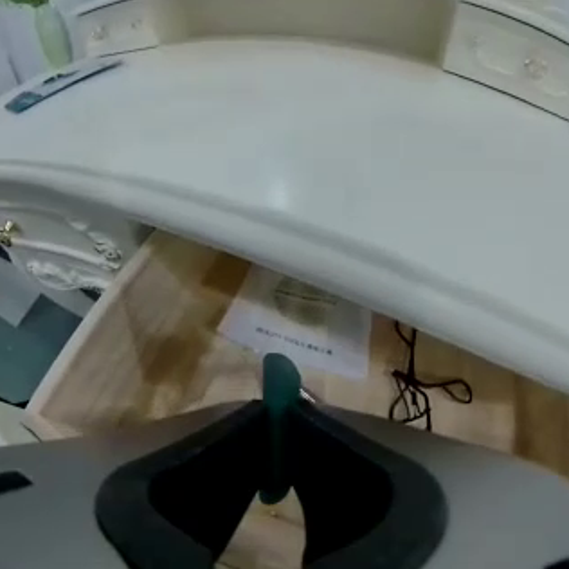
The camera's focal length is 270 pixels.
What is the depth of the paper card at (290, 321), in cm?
20.6
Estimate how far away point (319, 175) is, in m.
0.11
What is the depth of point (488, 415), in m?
0.16
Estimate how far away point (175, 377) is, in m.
0.18
